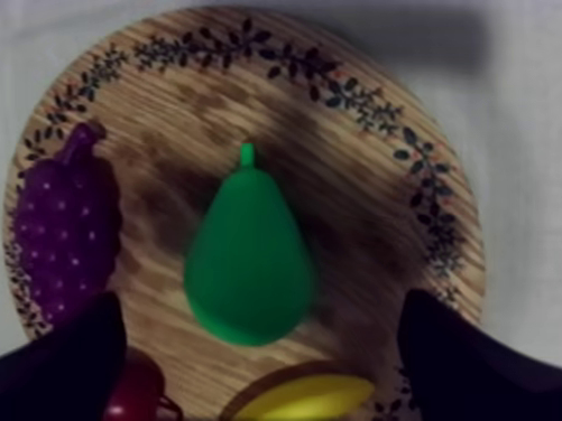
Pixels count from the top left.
If I'm looking through this camera, how far away is the green pear located at (249, 258)? -> Looking through the camera, the green pear located at (249, 258) is about 17.7 cm away.
I want to know how far the small red fruit located at (136, 391) is from the camera. -> The small red fruit located at (136, 391) lies at roughly 23.6 cm from the camera.
how far away is the spot at (183, 366) from the camera in this shot -> The camera sees the spot at (183, 366) at a depth of 25.6 cm.
Estimate how far from the lens the banana located at (305, 398) is. -> Measured from the camera, the banana located at (305, 398) is 21.2 cm away.
How much is the distance from the round wooden board located at (372, 213) to the small red fruit located at (136, 391)? -> As the crow flies, the round wooden board located at (372, 213) to the small red fruit located at (136, 391) is 17.2 cm.
